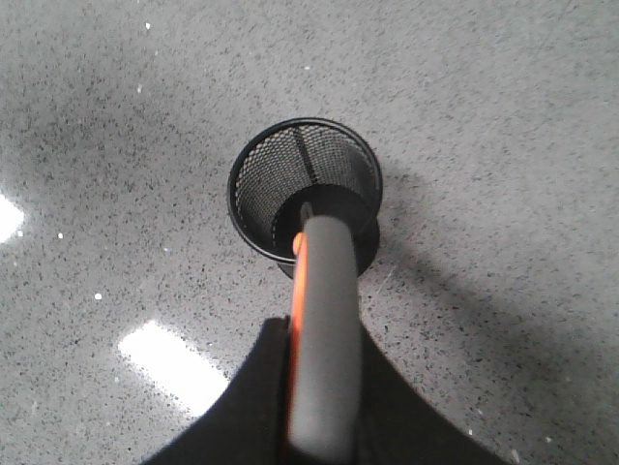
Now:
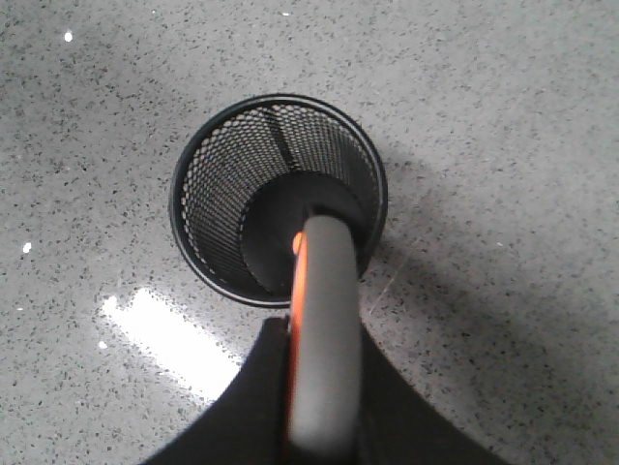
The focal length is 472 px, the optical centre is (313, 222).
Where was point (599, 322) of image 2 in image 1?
[564, 295]
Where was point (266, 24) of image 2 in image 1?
[292, 76]
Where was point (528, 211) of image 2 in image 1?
[503, 210]
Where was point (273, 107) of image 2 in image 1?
[300, 127]
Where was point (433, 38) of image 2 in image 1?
[422, 81]
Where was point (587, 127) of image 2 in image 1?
[547, 144]
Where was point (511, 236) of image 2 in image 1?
[490, 230]
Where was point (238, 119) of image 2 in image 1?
[275, 136]
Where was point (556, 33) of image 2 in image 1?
[520, 74]
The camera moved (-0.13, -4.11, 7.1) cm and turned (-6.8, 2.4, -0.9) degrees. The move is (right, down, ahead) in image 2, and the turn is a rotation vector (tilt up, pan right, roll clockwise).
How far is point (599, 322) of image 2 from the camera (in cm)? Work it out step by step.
In image 1: (564, 295)
Lens distortion: small
Corrected for the turn = (564, 295) rotated by (6.8, -2.4, 0.9) degrees = (536, 241)
Parallax in y = 241 - 322 = -81 px
Pixels from centre = 241 - 222 = 19 px
Depth = (focal length × move down - pixels from centre × move ahead) / parallax = (472 × (-4.11) - 19 × 7.1) / (-81) = (-1939.92 - 134.9) / (-81) = -2074.82 / (-81) = 25.6 cm
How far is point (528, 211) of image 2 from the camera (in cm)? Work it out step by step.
In image 1: (503, 210)
Lens distortion: small
Corrected for the turn = (503, 210) rotated by (6.8, -2.4, 0.9) degrees = (483, 157)
Parallax in y = 157 - 211 = -54 px
Pixels from centre = 157 - 222 = -65 px
Depth = (focal length × move down - pixels from centre × move ahead) / parallax = (472 × (-4.11) - (-65) × 7.1) / (-54) = (-1939.92 - (-461.5)) / (-54) = -1478.42 / (-54) = 27.4 cm
